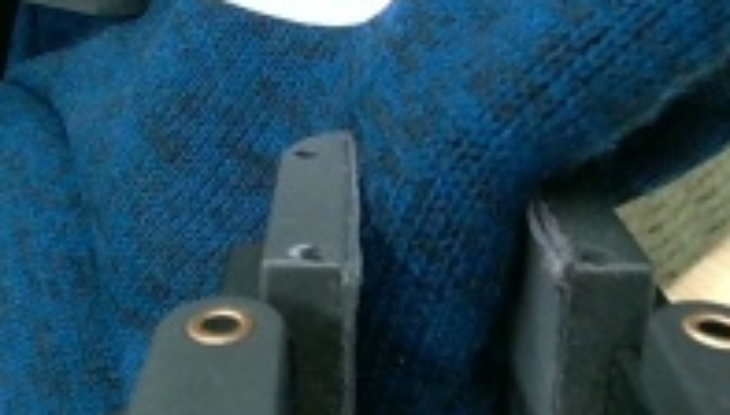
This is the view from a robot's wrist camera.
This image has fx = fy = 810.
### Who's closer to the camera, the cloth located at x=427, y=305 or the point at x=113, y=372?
the cloth located at x=427, y=305

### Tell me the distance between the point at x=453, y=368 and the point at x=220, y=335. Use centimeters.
2.9 centimeters

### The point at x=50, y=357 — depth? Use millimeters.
137 millimeters

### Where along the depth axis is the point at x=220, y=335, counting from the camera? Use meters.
0.066 meters

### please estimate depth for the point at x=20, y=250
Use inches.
6.2 inches

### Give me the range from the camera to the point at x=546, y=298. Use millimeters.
75 millimeters

